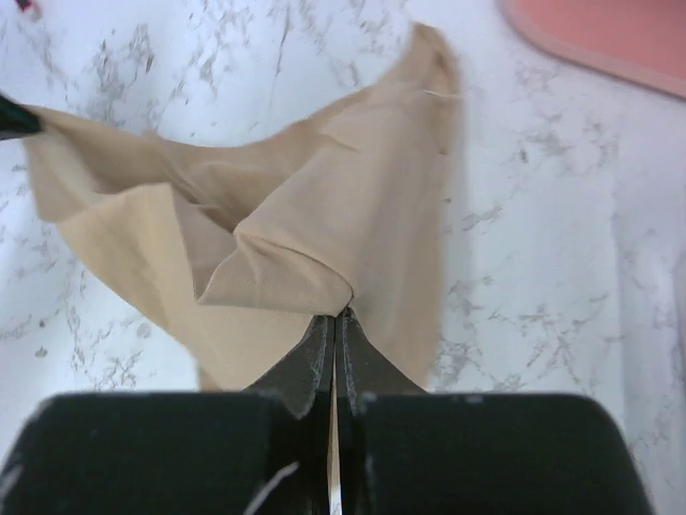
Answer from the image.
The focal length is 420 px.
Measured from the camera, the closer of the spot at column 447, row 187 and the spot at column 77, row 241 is the spot at column 77, row 241.
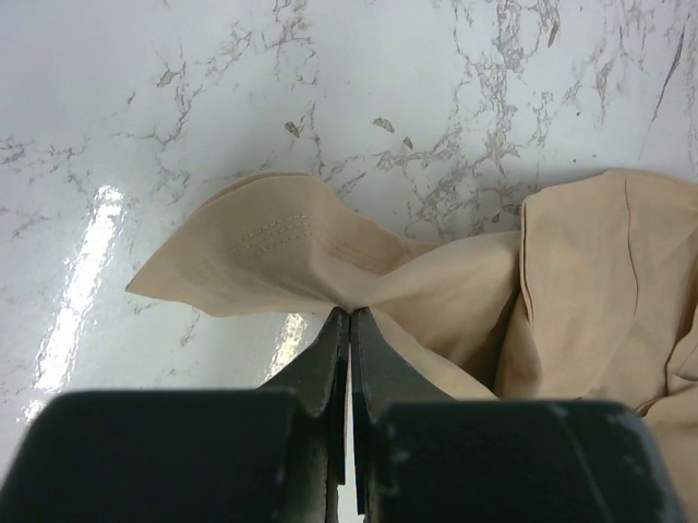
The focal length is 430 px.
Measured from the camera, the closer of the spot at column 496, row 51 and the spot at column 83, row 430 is the spot at column 83, row 430.
